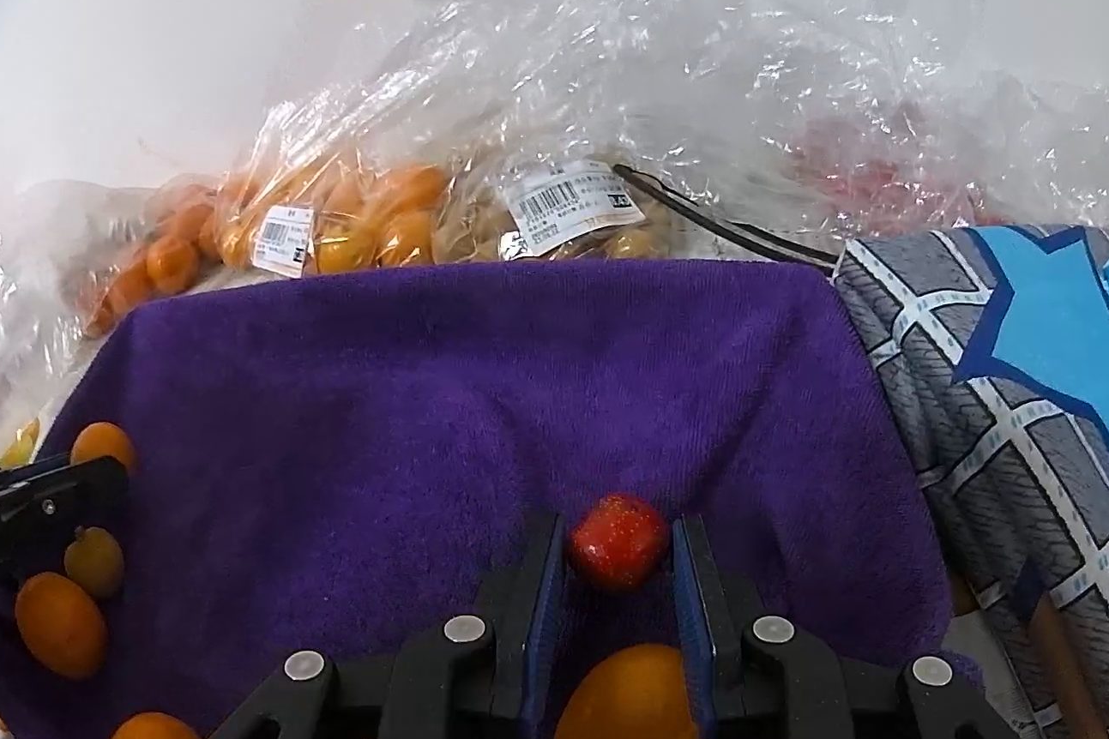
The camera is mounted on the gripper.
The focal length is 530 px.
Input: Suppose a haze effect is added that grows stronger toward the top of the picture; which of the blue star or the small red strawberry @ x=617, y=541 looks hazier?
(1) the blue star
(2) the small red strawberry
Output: 1
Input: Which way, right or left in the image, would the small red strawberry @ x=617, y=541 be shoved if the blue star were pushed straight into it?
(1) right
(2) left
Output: 2
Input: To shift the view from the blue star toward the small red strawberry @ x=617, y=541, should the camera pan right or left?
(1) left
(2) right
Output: 1
